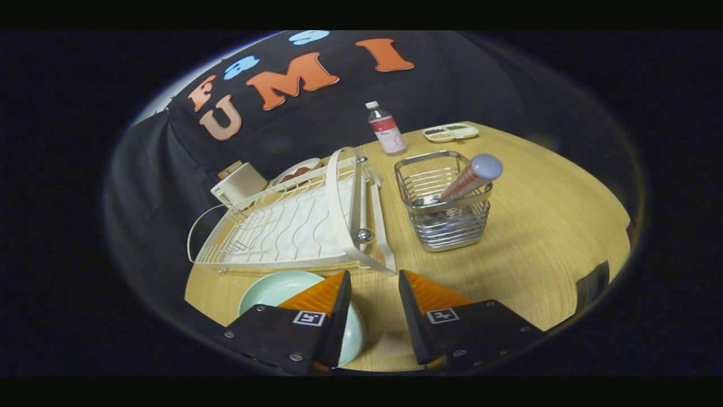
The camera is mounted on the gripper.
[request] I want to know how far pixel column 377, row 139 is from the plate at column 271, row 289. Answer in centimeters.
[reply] Best guess: 64.4 centimeters.
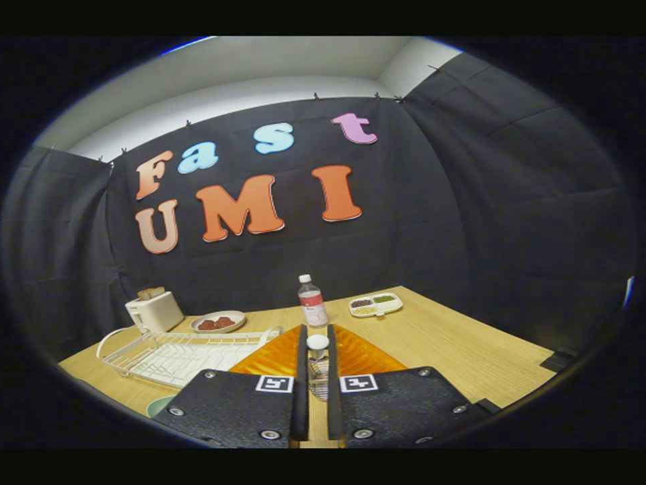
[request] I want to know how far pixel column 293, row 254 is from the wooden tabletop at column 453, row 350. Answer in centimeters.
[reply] Best guess: 63.8 centimeters.
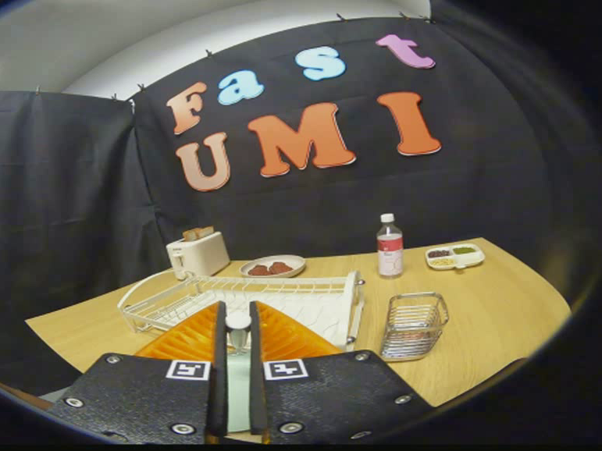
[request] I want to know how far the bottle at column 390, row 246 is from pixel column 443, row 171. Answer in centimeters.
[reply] Best guess: 39.0 centimeters.
